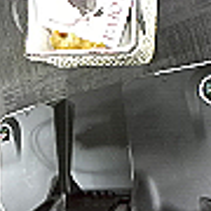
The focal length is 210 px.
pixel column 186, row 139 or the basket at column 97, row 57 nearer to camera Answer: Pixel column 186, row 139 is closest.
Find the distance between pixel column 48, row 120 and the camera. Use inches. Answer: That's 20.8 in.
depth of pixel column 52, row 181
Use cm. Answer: It's roughly 49.7 cm from the lens.
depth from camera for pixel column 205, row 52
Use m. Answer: About 0.620 m from the camera.
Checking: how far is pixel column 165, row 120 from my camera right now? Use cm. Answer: Looks like 39.7 cm.
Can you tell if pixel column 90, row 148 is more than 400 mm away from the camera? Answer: yes
